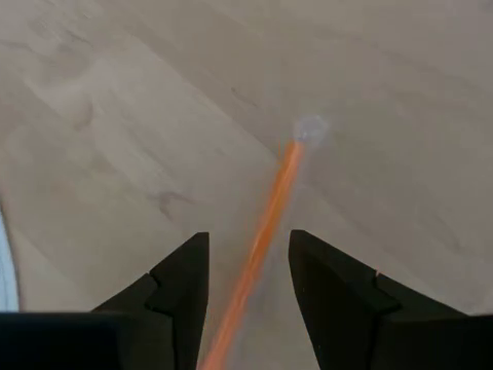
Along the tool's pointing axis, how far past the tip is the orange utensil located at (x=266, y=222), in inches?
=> 0.9 in
